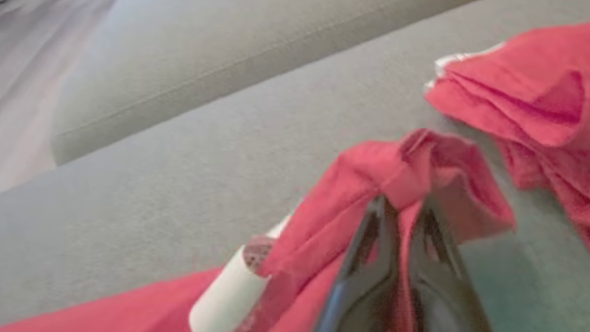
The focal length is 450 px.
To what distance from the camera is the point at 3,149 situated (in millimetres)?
1583

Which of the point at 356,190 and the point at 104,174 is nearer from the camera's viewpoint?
the point at 356,190

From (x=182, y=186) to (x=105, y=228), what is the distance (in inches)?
1.99

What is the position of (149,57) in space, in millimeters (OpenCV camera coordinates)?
(-165, -127, 574)

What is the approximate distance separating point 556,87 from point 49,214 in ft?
1.108

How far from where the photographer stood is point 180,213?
0.279 m

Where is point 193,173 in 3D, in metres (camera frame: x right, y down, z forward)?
(-0.063, 0.005, 0.309)

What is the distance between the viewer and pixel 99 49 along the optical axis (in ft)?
2.151

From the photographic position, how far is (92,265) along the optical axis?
0.279 m

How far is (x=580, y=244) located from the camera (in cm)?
15.9

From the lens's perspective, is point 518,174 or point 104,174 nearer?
point 518,174

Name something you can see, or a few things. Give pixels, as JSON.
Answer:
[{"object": "white label", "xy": [228, 303]}]

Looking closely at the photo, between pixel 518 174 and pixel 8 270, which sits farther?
pixel 8 270

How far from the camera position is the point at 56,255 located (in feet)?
0.993

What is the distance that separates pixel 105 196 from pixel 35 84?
1827 mm

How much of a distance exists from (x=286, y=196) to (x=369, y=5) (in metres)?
0.315

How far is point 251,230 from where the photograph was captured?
24.2 centimetres

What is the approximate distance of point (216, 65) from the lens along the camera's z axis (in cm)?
52.6
